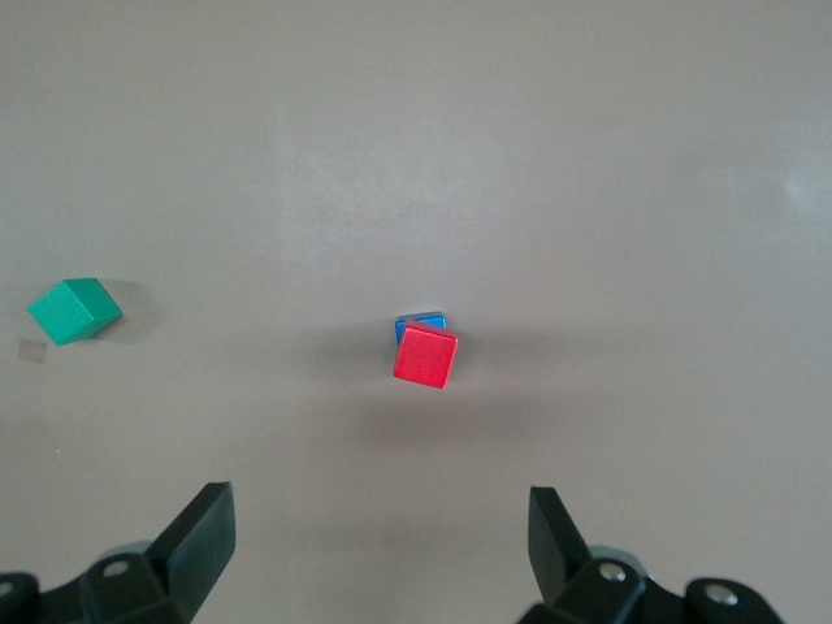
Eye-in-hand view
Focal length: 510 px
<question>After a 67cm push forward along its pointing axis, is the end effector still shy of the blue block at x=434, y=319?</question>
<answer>Nope.</answer>
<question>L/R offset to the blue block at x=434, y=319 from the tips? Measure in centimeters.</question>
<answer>Right: 3cm.</answer>
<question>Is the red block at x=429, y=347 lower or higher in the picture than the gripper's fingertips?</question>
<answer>Higher.</answer>
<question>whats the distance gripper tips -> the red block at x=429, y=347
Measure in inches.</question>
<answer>About 12in.</answer>
